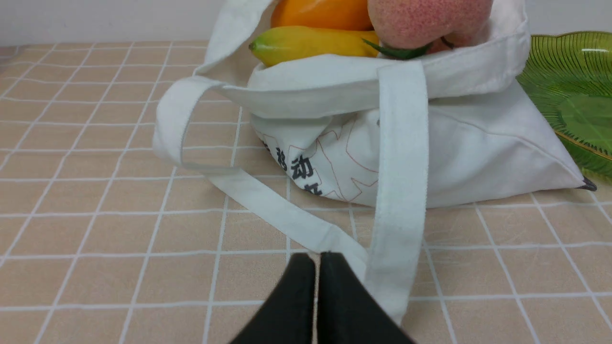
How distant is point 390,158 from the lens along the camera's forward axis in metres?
0.204

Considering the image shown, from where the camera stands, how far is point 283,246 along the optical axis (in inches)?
11.65

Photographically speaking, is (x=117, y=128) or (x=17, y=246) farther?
(x=117, y=128)

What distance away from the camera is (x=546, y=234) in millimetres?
306

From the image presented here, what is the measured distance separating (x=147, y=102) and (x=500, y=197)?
330mm

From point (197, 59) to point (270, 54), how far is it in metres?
0.225

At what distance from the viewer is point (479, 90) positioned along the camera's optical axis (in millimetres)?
270

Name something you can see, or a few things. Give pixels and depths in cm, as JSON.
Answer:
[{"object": "plate", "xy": [563, 71], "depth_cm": 47.6}, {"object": "bag", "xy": [478, 153], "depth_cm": 28.6}]

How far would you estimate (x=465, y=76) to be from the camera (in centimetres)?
26.5

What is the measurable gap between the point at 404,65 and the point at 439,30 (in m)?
0.052

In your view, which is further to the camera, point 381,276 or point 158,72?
point 158,72

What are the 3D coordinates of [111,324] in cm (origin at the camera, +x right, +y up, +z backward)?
(-11.4, -8.6, -25.2)

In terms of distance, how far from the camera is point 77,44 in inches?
20.19

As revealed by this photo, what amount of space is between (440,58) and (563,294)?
0.545ft

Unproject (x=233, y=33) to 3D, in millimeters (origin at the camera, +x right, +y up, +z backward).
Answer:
(-53, 102, -307)

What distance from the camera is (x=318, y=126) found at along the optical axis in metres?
0.286

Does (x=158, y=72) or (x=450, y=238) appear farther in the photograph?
(x=158, y=72)

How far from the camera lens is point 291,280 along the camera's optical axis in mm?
97
